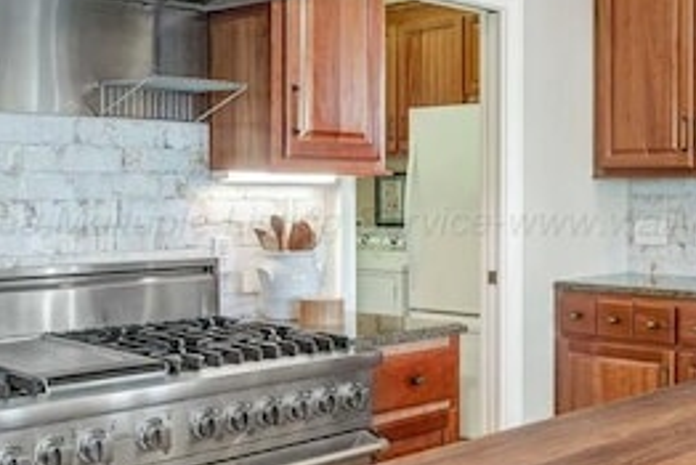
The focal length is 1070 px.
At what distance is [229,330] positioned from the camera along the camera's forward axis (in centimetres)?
291

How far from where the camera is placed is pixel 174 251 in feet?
10.4

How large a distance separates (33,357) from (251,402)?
52 cm

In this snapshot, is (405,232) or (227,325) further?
(405,232)

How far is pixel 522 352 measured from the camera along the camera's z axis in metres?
4.34

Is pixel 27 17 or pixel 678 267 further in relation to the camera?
pixel 678 267

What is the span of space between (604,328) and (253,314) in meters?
1.70

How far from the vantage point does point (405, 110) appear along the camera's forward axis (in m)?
5.68

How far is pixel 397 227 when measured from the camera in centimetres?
572

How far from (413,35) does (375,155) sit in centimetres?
250

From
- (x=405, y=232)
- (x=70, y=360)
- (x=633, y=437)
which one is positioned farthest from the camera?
(x=405, y=232)

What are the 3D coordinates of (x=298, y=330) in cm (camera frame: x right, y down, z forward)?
(-14, 27, 299)

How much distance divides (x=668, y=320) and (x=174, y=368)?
2.42 metres

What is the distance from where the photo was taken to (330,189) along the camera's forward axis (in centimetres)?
361

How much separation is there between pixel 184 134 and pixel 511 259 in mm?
1620

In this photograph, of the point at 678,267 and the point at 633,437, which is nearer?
the point at 633,437

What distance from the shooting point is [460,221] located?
16.1 ft

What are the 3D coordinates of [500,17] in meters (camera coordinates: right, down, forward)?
(0.61, -0.85, 4.23)

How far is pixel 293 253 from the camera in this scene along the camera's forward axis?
10.8 ft

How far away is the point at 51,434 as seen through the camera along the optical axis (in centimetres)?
218

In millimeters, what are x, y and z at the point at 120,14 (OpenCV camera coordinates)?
(-640, -614, 3020)

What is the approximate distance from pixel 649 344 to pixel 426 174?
1.45 m

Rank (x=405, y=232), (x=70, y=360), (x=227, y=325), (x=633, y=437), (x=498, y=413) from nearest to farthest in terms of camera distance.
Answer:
(x=633, y=437) < (x=70, y=360) < (x=227, y=325) < (x=498, y=413) < (x=405, y=232)
